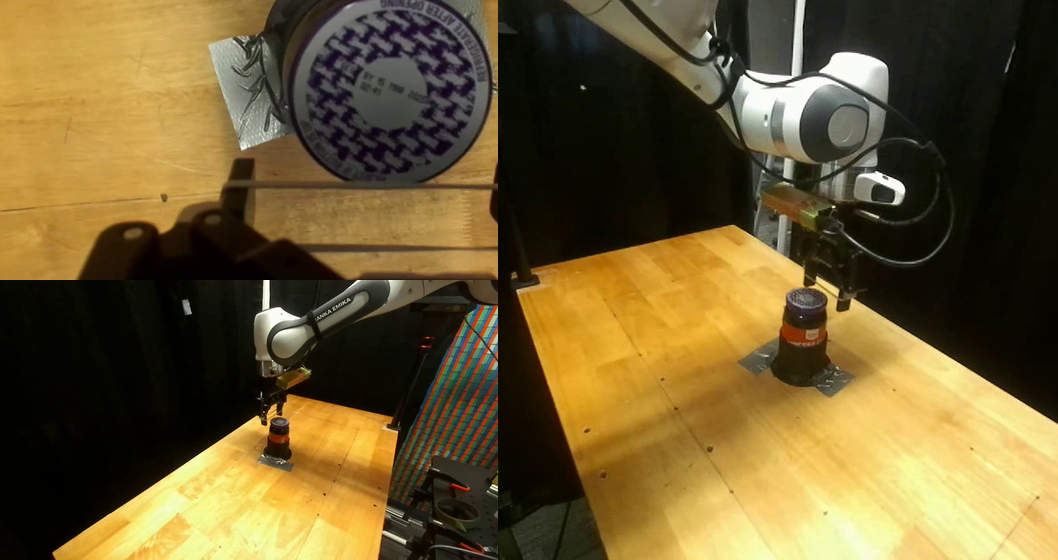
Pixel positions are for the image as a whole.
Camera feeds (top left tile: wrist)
Input: hey which is further back, the point at (318, 276) or the point at (495, 106)
Answer in a sentence.
Output: That's the point at (495, 106).
Input: What is the direct line distance between the point at (470, 241) and the point at (318, 276) (centimeters)? No need to be exact. Tell me briefly.
Output: Around 25 cm.
Input: the point at (105, 46) further than 60 cm from cam
Output: No.
